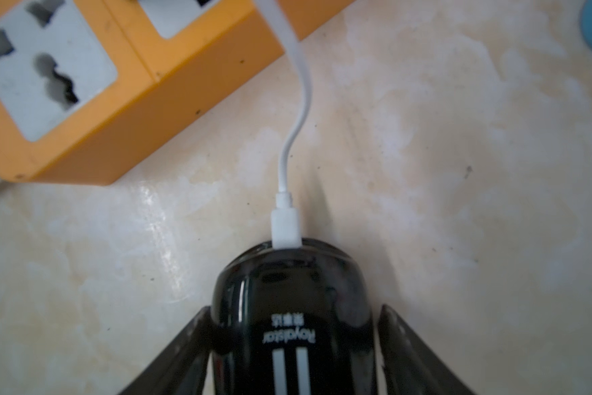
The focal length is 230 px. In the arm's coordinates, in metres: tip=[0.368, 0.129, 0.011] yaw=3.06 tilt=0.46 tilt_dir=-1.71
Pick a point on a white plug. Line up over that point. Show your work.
White plug: at (286, 227)
Spot straight below the gripper: (297, 322)
Error right in the picture ≈ -0.005 m
Error up in the picture ≈ 0.040 m
Picture right, in the arm's axes = (cos(yaw), sin(yaw)) = (cos(3.06), sin(3.06)) = (-0.997, 0.082)
Picture up, in the arm's axes = (-sin(yaw), cos(yaw)) = (-0.082, -0.997)
Move = error right · picture right + error up · picture up = -0.005 · (-0.997, 0.082) + 0.040 · (-0.082, -0.997) = (0.002, -0.040) m
Goal = tip + move = (0.368, 0.129) + (0.002, -0.040) = (0.370, 0.089) m
Distance to move = √(0.002² + (-0.040)²) = 0.040 m
Lined up already (within 0.02 m)? 0.040 ≥ 0.02, so no
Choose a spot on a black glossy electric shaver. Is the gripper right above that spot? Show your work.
Black glossy electric shaver: at (292, 315)
Spot straight below the gripper: (297, 322)
Error right in the picture ≈ -0.003 m
Error up in the picture ≈ 0.015 m
Picture right, in the arm's axes = (cos(yaw), sin(yaw)) = (cos(3.06), sin(3.06)) = (-0.997, 0.082)
Picture up, in the arm's axes = (-sin(yaw), cos(yaw)) = (-0.082, -0.997)
Move = error right · picture right + error up · picture up = -0.003 · (-0.997, 0.082) + 0.015 · (-0.082, -0.997) = (0.002, -0.015) m
Goal = tip + move = (0.368, 0.129) + (0.002, -0.015) = (0.370, 0.114) m
Distance to move = √(0.002² + (-0.015)²) = 0.015 m
Lined up (within 0.02 m)? 0.015 < 0.02, so yes
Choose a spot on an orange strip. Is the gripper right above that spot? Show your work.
Orange strip: at (88, 108)
Spot straight below the gripper: (297, 322)
Error right in the picture ≈ -0.065 m
Error up in the picture ≈ 0.074 m
Picture right, in the arm's axes = (cos(yaw), sin(yaw)) = (cos(3.06), sin(3.06)) = (-0.997, 0.082)
Picture up, in the arm's axes = (-sin(yaw), cos(yaw)) = (-0.082, -0.997)
Move = error right · picture right + error up · picture up = -0.065 · (-0.997, 0.082) + 0.074 · (-0.082, -0.997) = (0.059, -0.079) m
Goal = tip + move = (0.368, 0.129) + (0.059, -0.079) = (0.427, 0.050) m
Distance to move = √(0.059² + (-0.079)²) = 0.099 m
Lined up (within 0.02 m)? 0.099 ≥ 0.02, so no
